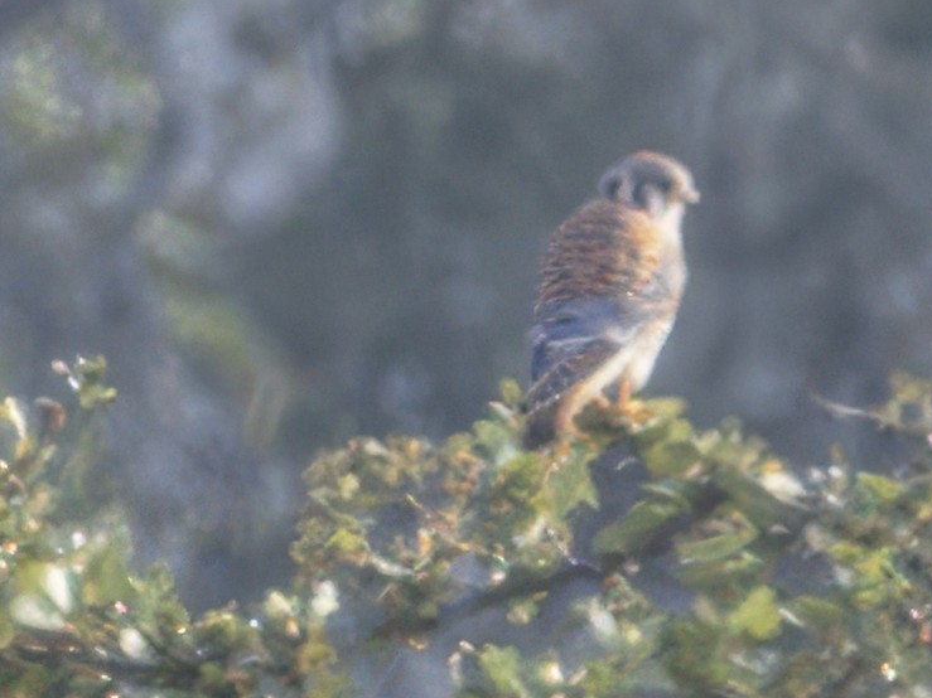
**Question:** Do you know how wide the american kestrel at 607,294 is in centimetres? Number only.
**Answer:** 8

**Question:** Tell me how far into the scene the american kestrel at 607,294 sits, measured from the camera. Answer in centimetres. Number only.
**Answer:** 160

